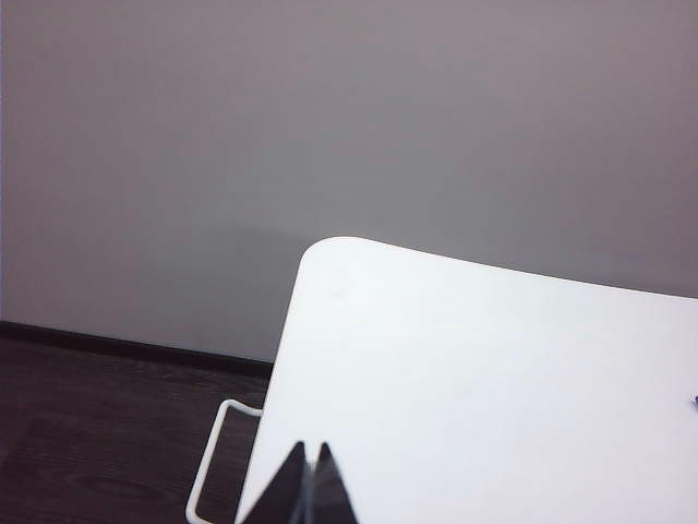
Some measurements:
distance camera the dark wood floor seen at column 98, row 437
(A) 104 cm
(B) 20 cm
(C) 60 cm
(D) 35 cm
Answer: A
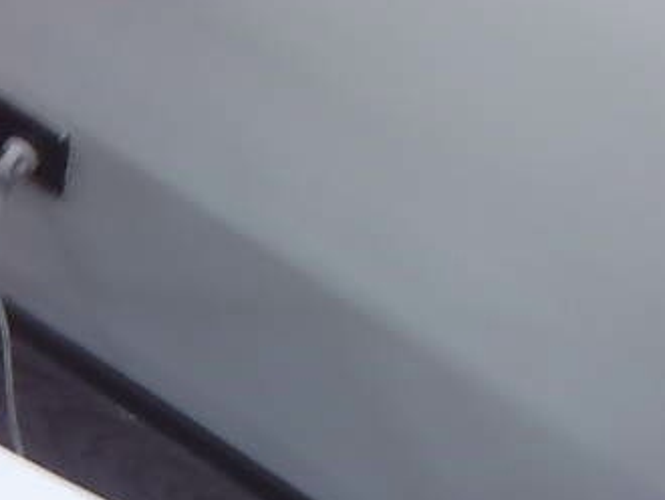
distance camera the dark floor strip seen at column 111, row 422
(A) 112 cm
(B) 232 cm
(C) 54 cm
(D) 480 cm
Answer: A
